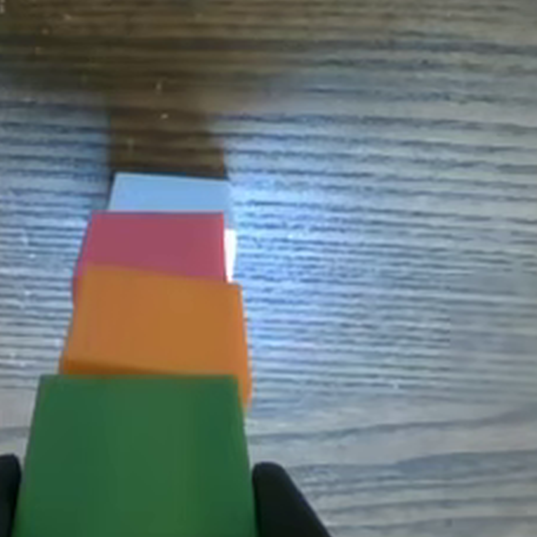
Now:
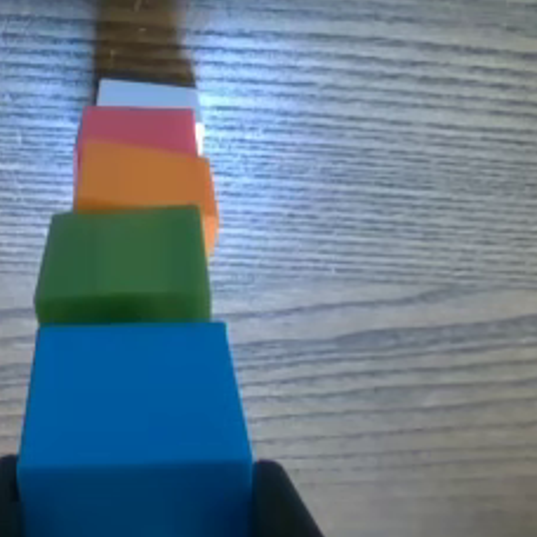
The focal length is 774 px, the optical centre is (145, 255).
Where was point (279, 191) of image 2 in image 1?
[329, 298]
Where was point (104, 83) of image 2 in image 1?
[120, 178]
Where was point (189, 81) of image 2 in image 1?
[221, 173]
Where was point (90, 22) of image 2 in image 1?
[103, 108]
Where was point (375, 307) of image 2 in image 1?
[447, 428]
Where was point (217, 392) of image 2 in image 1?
on the gripper
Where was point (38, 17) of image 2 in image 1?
[43, 104]
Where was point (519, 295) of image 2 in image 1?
out of view
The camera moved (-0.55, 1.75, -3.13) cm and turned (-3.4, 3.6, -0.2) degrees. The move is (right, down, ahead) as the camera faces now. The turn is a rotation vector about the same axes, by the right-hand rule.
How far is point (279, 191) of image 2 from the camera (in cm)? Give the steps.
Same point in image 1: (329, 298)
Lens distortion: small
Corrected for the turn = (329, 298) rotated by (3.4, -3.6, 0.2) degrees = (278, 252)
Shift in y = 252 − 191 = 61 px
Pixels from centre = 252 − 255 = -3 px
Depth = (focal length × move down − pixels from centre × move ahead) ÷ shift = (774 × 1.75 − (-3) × (-3.13)) ÷ 61 = (1354.5 − 9.39) ÷ 61 = 1345.11 ÷ 61 = 22.1 cm
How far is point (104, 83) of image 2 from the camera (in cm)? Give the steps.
Same point in image 1: (120, 178)
Lens distortion: small
Corrected for the turn = (120, 178) rotated by (3.4, -3.6, 0.2) degrees = (71, 131)
Shift in y = 131 − 83 = 48 px
Pixels from centre = 131 − 255 = -124 px
Depth = (focal length × move down − pixels from centre × move ahead) ÷ shift = (774 × 1.75 − (-124) × (-3.13)) ÷ 48 = (1354.5 − 388.12) ÷ 48 = 966.38 ÷ 48 = 20.1 cm
